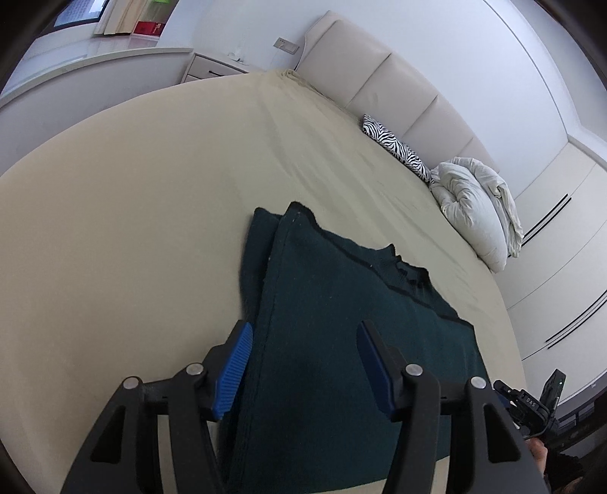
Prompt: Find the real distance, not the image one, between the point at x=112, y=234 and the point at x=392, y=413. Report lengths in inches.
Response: 8.0

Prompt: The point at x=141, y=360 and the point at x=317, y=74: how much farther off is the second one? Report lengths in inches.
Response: 44.5

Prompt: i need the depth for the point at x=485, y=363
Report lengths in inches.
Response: 15.7

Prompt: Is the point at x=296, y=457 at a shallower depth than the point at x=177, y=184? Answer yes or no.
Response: yes

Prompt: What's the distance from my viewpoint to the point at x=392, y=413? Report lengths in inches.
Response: 2.4

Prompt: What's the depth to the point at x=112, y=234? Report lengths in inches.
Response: 5.2

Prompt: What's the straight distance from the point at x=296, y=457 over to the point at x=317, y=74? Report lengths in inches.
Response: 71.5

